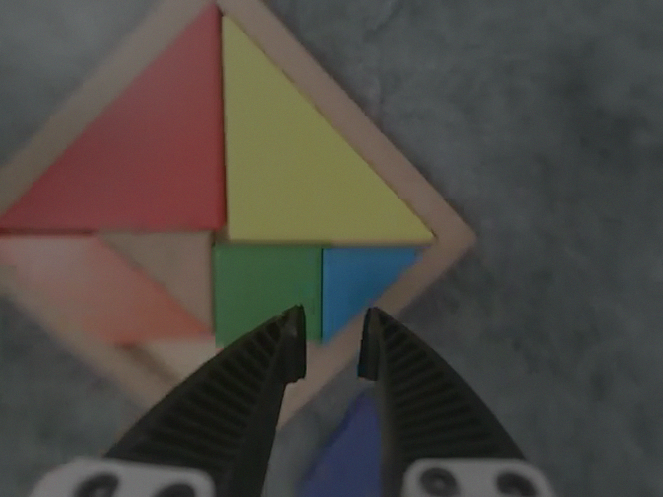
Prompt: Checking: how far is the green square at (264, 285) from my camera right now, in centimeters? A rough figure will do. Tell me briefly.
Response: It's roughly 15 cm from the lens.

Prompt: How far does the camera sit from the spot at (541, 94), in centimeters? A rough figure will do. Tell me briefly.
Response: It's roughly 16 cm from the lens.

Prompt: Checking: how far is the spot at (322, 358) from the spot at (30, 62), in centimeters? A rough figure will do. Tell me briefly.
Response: They're about 13 cm apart.

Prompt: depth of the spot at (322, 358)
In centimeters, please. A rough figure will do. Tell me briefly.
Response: Roughly 16 cm from the viewpoint.

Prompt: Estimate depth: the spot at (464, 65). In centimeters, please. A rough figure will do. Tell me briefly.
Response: 16 cm.

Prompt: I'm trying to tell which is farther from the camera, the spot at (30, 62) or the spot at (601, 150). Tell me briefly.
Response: It's the spot at (601, 150).

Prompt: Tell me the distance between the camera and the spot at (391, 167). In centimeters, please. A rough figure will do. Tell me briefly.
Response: Maybe 15 cm.

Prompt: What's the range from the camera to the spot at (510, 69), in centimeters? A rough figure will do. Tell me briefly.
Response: Maybe 16 cm.

